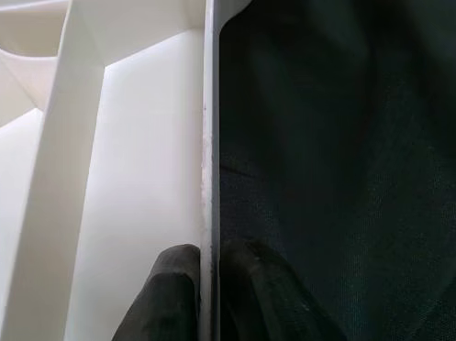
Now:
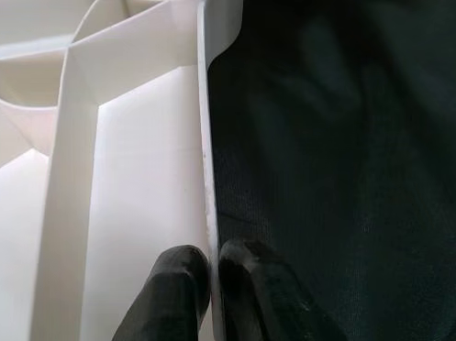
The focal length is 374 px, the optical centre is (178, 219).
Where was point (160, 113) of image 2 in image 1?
[160, 76]
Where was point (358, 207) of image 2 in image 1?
[365, 181]
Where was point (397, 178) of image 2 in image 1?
[408, 152]
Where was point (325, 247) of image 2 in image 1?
[329, 221]
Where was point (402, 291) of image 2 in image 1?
[409, 267]
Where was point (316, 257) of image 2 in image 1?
[319, 230]
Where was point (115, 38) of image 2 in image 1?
out of view
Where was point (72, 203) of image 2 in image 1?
[62, 164]
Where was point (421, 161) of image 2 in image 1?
[434, 136]
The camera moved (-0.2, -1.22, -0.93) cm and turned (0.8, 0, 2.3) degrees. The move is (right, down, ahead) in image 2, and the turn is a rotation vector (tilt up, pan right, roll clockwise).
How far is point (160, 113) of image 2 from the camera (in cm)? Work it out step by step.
Match in image 1: (160, 76)
Lens distortion: small
With the camera's turn undone = (160, 76) rotated by (-0.8, 0, -2.3) degrees = (155, 83)
Shift in y = 83 − 113 = -30 px
Pixels from centre = 83 − 219 = -136 px
Depth = (focal length × move down − pixels from centre × move ahead) / shift = (374 × (-1.22) − (-136) × (-0.93)) / (-30) = (-456.28 − 126.48) / (-30) = -582.76 / (-30) = 19.4 cm
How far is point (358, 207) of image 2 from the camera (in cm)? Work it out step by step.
Match in image 1: (365, 181)
Lens distortion: small
With the camera's turn undone = (365, 181) rotated by (-0.8, 0, -2.3) degrees = (363, 179)
Shift in y = 179 − 207 = -28 px
Pixels from centre = 179 − 219 = -40 px
Depth = (focal length × move down − pixels from centre × move ahead) / shift = (374 × (-1.22) − (-40) × (-0.93)) / (-28) = (-456.28 − 37.2) / (-28) = -493.48 / (-28) = 17.6 cm
